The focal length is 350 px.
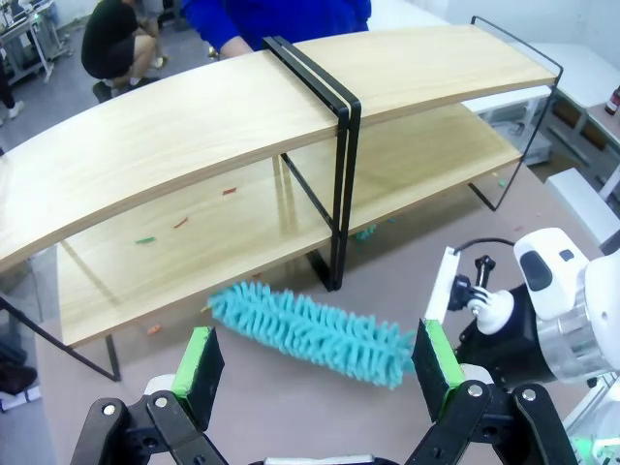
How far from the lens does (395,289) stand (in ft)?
1.955

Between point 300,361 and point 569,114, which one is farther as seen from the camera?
point 569,114

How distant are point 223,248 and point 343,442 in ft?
1.079

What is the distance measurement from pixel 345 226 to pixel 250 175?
7.26 inches

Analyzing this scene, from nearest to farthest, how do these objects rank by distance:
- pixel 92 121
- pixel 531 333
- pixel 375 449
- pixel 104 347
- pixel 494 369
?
1. pixel 531 333
2. pixel 494 369
3. pixel 92 121
4. pixel 375 449
5. pixel 104 347

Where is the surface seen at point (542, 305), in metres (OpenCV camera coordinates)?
(0.169, 0.049, 0.213)

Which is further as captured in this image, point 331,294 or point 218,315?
point 331,294

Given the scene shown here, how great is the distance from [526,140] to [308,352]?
6.125ft

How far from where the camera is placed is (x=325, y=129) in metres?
0.317

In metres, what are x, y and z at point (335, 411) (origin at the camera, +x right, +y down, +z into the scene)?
(0.038, 0.259, 0.481)

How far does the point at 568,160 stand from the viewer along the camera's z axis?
201.1 cm

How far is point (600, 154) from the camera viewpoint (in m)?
2.084

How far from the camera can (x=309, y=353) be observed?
40.2 centimetres

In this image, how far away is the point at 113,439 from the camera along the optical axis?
76 mm

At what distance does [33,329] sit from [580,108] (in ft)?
6.052

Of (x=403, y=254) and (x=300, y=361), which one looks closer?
(x=300, y=361)

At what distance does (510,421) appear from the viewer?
80mm

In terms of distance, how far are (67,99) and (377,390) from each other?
3.174m

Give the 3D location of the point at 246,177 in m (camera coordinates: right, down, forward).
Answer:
(-0.098, -0.092, 0.531)

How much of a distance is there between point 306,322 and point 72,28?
501.3 centimetres

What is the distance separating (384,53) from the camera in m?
0.408

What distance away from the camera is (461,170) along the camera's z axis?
53.8 centimetres

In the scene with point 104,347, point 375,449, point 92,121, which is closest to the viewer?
point 92,121
